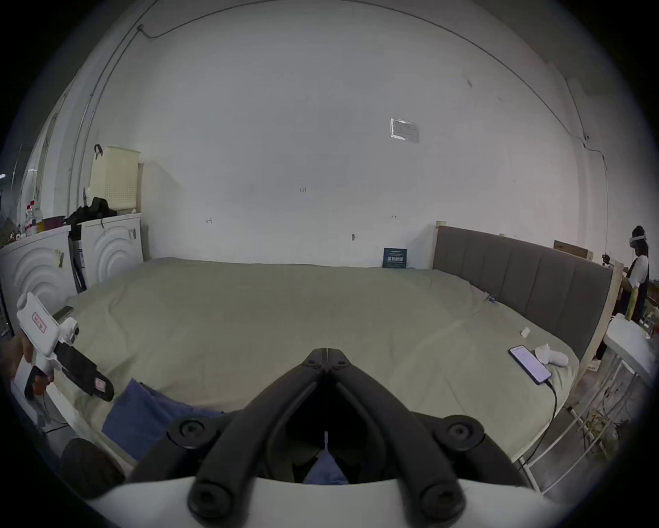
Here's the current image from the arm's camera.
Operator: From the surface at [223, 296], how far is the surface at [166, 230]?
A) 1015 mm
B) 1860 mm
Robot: A
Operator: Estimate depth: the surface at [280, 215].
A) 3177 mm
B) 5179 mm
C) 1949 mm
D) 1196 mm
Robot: D
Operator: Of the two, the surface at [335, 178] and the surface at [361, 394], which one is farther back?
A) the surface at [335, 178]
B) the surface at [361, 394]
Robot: A
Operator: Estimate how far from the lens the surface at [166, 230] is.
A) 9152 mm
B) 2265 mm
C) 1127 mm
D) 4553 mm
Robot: C
